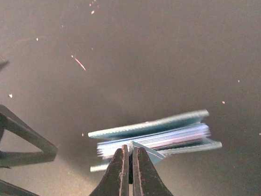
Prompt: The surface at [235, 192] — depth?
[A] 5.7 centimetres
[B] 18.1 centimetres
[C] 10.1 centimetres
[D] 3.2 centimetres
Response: B

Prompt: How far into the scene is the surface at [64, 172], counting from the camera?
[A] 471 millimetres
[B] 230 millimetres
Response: B

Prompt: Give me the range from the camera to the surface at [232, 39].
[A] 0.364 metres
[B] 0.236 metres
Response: B

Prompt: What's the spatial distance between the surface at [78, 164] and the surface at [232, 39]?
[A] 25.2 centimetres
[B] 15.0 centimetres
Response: A

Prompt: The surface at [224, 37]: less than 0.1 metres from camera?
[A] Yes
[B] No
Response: B

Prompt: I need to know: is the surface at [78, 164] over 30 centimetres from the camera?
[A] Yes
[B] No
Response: B

